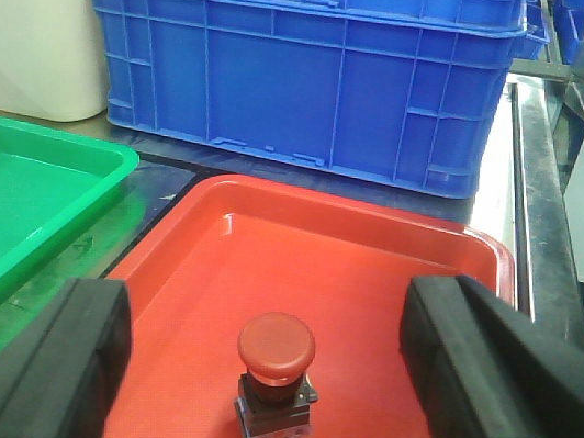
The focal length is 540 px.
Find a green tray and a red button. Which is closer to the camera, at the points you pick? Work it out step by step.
Green tray: pixel (9, 186), depth ≈ 52.2 cm
Red button: pixel (274, 343), depth ≈ 26.8 cm
Comparison: 26.8 < 52.2
Closer to the camera: red button
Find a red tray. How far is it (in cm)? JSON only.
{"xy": [247, 248], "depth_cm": 44.8}
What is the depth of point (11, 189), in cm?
51.6
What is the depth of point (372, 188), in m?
0.538
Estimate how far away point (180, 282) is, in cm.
41.1
